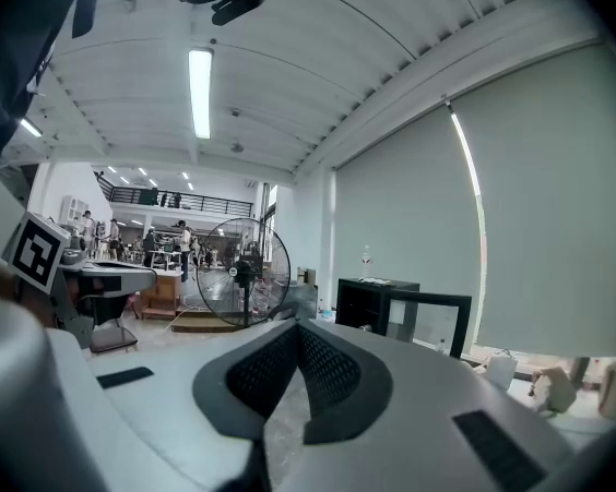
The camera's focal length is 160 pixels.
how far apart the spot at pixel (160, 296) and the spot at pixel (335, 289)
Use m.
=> Around 2.75 m.
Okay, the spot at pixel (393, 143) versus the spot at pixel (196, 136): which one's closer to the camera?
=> The spot at pixel (393, 143), I think.
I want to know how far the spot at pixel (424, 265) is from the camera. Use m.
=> Somewhere near 1.26 m.
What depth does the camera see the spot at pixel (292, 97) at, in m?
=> Close to 1.54 m.
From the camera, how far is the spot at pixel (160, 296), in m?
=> The camera is 1.97 m from the spot at pixel (160, 296).
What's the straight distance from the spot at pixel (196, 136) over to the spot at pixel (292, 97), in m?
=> The distance is about 1.74 m.
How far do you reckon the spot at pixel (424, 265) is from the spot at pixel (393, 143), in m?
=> Somewhere around 1.36 m.
